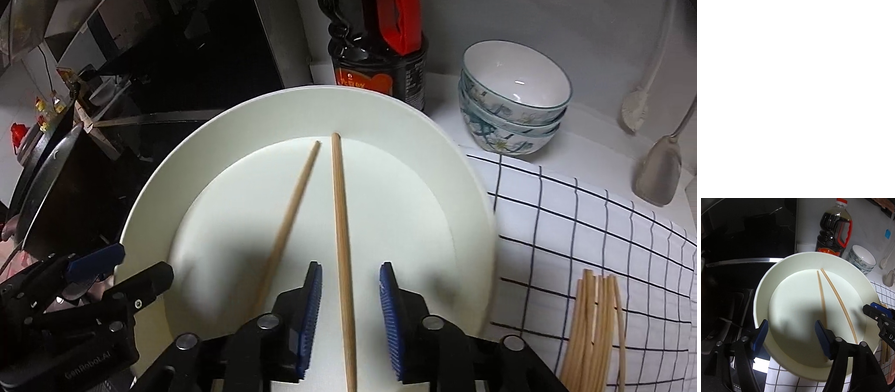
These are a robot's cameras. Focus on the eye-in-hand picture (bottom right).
Input: Along the viewing direction, how far away is the large white plate at x=762, y=293 (centimetres)?
Output: 16.4
Input: Given 37 centimeters, is point x=829, y=272 nearer the camera than that?
Output: yes
Input: I'm wondering how far point x=811, y=259 is from the large white plate at x=762, y=293. Measure in centimetres.
Output: 16.1
